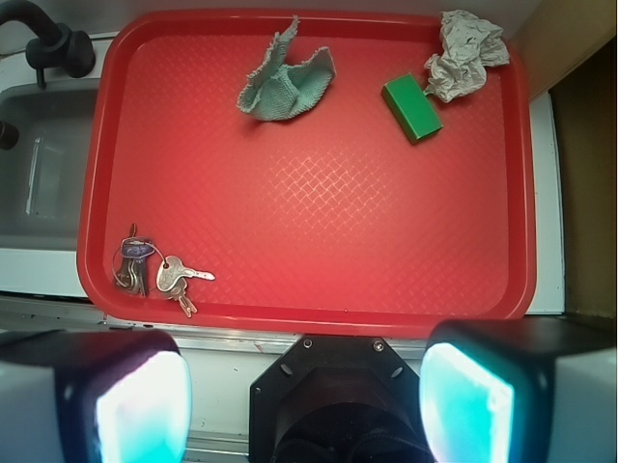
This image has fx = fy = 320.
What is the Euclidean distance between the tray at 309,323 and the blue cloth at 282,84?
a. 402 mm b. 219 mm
b
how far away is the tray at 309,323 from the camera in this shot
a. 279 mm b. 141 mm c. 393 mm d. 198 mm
a
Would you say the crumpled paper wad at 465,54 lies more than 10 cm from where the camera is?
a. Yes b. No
a
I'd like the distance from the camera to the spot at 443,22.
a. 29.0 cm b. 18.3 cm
a
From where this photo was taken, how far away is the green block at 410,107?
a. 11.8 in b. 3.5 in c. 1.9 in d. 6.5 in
a
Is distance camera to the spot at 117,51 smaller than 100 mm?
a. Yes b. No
b
